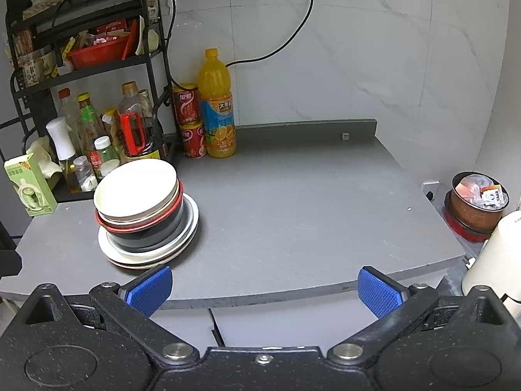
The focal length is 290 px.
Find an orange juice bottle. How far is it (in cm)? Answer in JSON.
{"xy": [213, 77], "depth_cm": 62.8}
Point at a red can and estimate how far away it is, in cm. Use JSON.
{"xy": [194, 147], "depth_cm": 74.9}
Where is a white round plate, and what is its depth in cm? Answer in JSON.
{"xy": [138, 187], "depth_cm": 45.7}
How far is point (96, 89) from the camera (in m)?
0.66
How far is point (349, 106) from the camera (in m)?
0.80
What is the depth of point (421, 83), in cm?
76.5
